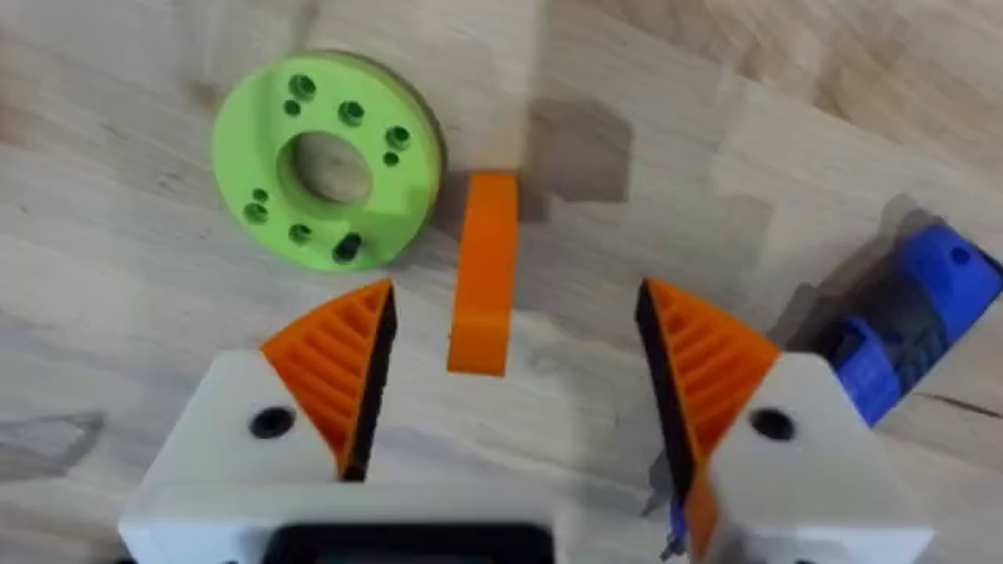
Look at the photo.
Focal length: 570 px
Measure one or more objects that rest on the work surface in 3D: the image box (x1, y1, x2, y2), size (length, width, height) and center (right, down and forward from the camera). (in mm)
1. orange plastic block: [447, 172, 517, 376]; [38, 19, 91]; [-5, -11, 213] mm
2. green plastic disc: [213, 53, 444, 271]; [86, 83, 21]; [-68, -49, 232] mm

